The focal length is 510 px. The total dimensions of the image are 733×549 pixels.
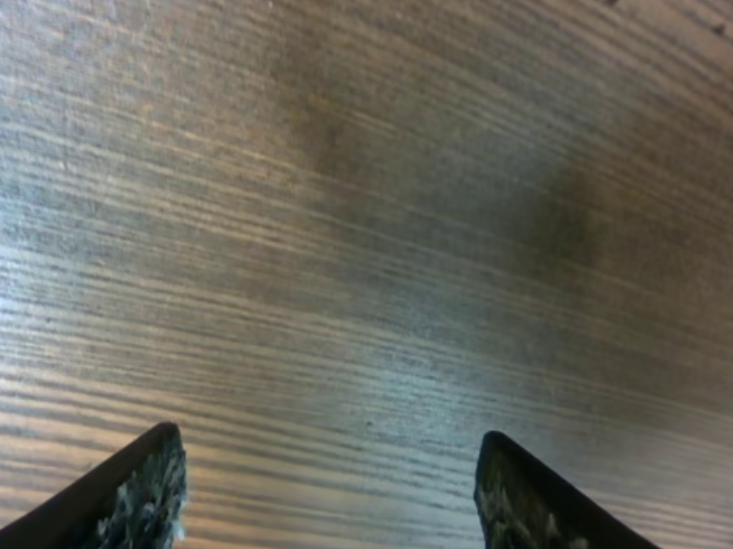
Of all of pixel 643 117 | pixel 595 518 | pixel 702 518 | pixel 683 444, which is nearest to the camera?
pixel 595 518

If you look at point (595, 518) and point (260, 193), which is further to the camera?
point (260, 193)

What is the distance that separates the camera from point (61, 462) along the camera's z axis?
0.131 metres

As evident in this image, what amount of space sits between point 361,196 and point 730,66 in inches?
3.71

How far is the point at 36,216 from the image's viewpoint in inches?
3.95

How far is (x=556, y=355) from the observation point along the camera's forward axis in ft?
0.515

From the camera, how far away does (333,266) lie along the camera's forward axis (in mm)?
123

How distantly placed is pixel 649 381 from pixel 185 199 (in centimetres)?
15.8

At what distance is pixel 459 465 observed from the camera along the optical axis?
17.2 centimetres

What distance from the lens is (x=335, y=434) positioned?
0.150 m

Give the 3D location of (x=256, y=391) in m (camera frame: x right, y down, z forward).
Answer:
(-0.030, 0.032, 0.136)

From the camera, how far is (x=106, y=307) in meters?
0.113

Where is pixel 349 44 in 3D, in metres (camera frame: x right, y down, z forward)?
(-0.004, -0.046, 0.100)

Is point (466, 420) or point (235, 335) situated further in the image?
point (466, 420)

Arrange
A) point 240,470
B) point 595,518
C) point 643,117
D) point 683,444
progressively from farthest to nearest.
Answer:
point 683,444 → point 240,470 → point 643,117 → point 595,518

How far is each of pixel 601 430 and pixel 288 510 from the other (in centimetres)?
11.1

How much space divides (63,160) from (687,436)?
222mm

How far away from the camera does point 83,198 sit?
101mm

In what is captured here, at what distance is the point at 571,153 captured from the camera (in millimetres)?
125

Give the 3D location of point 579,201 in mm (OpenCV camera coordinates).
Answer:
(54, -19, 132)

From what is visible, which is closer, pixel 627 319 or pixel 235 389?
pixel 235 389

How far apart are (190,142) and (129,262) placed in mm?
31
